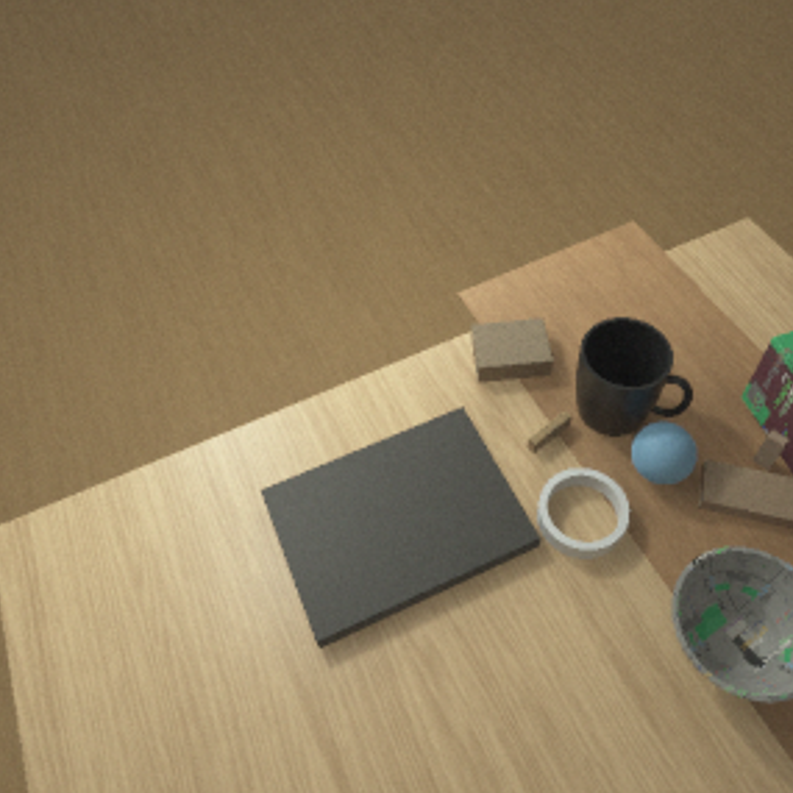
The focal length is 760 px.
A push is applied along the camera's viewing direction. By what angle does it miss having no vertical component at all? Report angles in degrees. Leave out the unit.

56

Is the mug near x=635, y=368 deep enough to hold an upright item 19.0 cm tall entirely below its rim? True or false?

false

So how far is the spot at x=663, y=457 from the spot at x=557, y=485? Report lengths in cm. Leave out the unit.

11.3

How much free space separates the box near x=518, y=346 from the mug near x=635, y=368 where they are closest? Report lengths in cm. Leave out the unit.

3.5

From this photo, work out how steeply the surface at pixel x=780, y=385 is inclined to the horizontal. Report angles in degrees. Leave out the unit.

90

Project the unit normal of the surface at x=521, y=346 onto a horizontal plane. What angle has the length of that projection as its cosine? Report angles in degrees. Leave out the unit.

90

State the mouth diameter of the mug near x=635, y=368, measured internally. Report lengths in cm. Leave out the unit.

8.8

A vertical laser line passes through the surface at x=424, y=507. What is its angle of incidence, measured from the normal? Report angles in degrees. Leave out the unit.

0

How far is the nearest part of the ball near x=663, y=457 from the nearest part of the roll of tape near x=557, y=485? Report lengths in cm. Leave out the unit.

2.8

